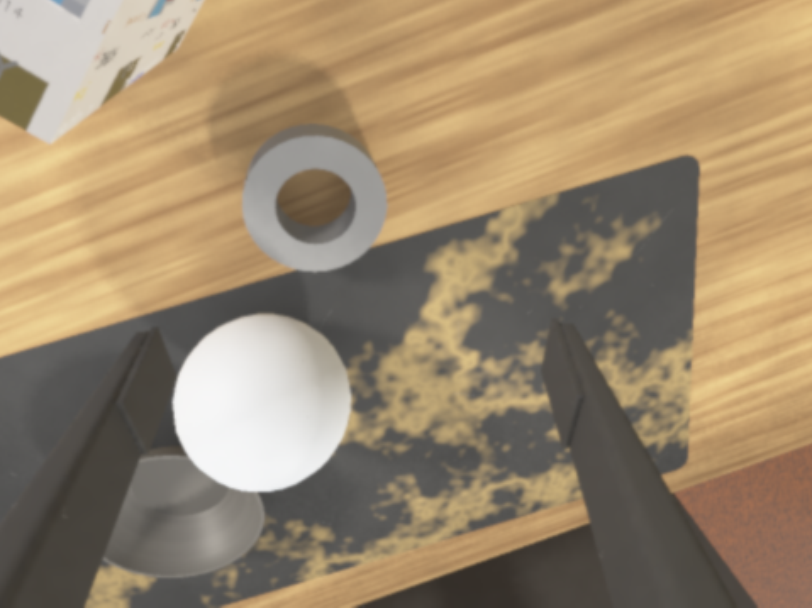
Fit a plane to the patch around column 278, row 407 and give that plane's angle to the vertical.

~54°

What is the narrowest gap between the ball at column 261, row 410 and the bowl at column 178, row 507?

~0.011 meters

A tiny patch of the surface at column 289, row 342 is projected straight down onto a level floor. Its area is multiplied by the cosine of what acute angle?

~80°

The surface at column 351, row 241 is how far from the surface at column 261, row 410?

~0.076 meters

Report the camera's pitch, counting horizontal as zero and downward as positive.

~57°

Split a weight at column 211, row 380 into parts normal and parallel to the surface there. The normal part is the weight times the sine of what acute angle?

~28°

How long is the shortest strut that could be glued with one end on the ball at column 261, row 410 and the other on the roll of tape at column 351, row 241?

~0.022 meters

